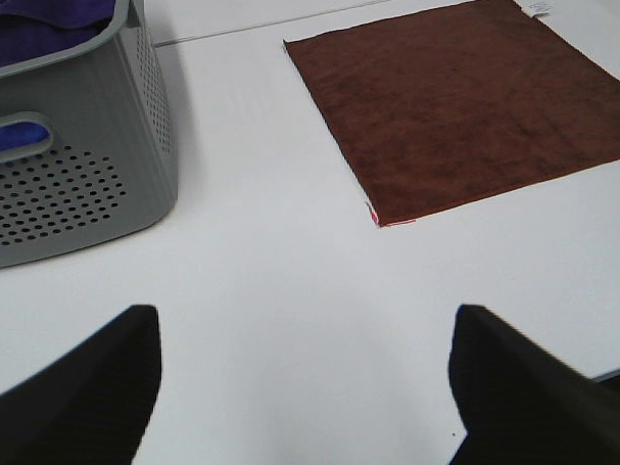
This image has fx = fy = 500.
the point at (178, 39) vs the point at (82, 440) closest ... point at (82, 440)
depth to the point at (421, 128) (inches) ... 21.4
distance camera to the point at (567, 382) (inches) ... 3.4
